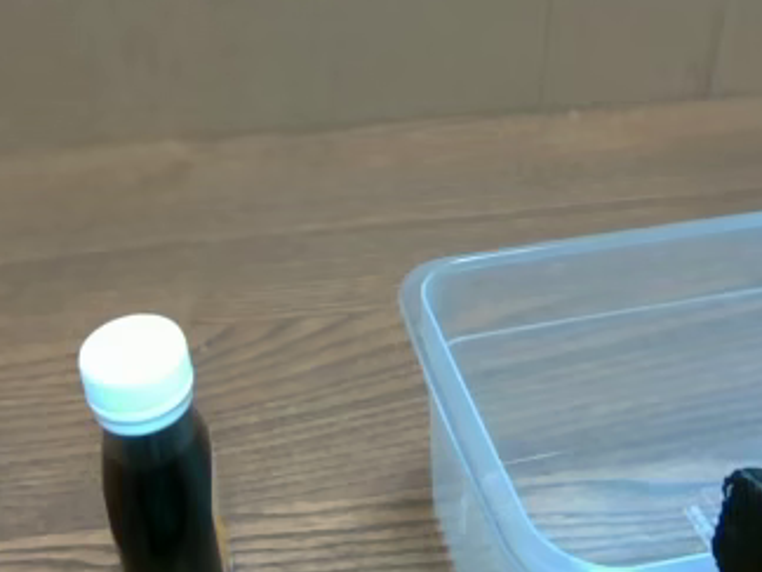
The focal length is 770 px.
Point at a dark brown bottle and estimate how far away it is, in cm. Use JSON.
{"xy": [137, 361], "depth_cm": 20.8}
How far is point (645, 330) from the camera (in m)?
0.297
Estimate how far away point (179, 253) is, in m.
0.468
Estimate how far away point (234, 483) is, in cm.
31.0
